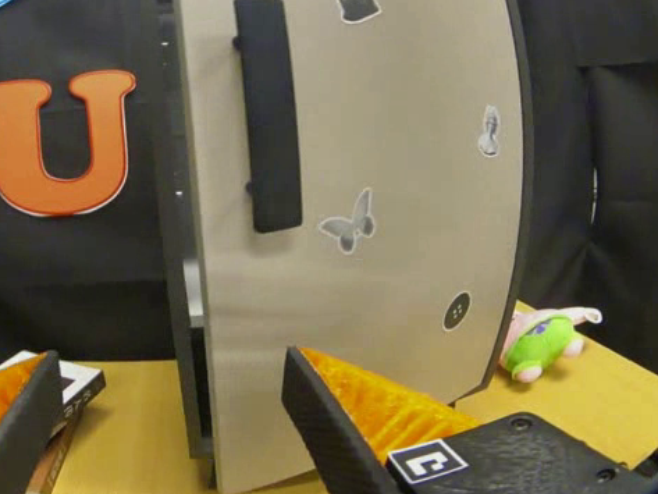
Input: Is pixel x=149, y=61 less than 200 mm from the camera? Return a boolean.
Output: False
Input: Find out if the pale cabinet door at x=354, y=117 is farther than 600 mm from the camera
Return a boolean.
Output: False
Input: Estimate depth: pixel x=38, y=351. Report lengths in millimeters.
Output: Approx. 752 mm.
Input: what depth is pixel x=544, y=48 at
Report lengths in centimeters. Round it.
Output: Approx. 101 cm.
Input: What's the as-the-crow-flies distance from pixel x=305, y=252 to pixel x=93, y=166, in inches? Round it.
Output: Approx. 22 in.
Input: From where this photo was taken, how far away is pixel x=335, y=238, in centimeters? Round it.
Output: Approx. 32 cm.
